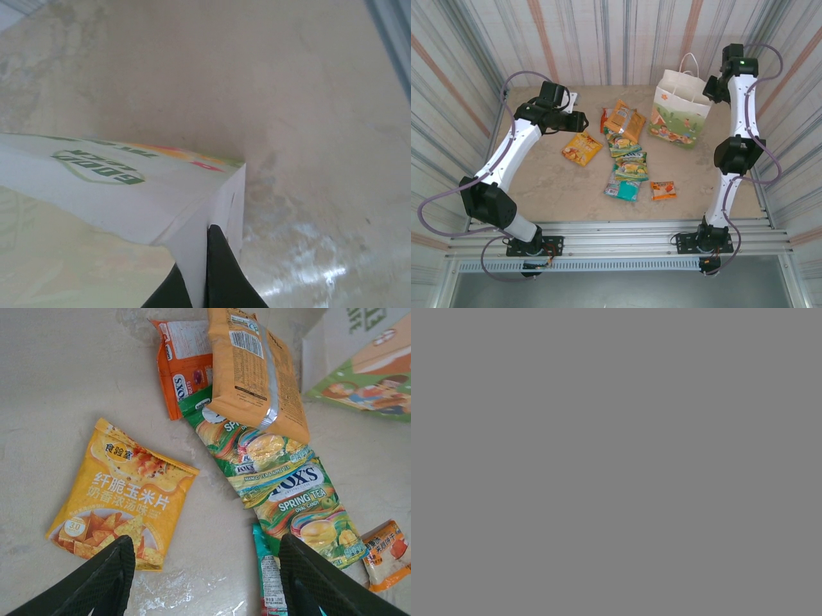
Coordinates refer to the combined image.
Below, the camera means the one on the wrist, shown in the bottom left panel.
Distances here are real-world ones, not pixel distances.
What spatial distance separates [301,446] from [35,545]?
1.123 ft

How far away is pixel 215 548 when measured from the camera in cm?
32.3

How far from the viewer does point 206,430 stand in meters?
0.32

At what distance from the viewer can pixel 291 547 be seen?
0.08 metres

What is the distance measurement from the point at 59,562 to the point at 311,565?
293 mm

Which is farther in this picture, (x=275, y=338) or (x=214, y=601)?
(x=275, y=338)

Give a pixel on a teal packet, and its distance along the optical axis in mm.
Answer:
[270, 578], 307 mm

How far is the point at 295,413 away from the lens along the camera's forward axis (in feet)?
1.01

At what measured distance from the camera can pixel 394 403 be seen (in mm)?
369

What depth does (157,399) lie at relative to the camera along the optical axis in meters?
0.34

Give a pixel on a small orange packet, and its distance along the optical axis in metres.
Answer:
(385,556), 0.372 metres

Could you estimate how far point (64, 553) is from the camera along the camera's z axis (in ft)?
0.92

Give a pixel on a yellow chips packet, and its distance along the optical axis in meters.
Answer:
(121, 494), 0.289 meters

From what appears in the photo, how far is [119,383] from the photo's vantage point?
1.068ft

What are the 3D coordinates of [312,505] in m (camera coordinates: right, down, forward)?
(0.143, 0.059, 0.326)

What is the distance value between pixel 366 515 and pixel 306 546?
39.0 centimetres

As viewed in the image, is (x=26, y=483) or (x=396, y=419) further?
(x=396, y=419)

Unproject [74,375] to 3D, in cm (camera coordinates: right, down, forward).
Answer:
(-16.1, -10.8, 31.3)

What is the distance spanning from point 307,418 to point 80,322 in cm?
35.1

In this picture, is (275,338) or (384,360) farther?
(275,338)
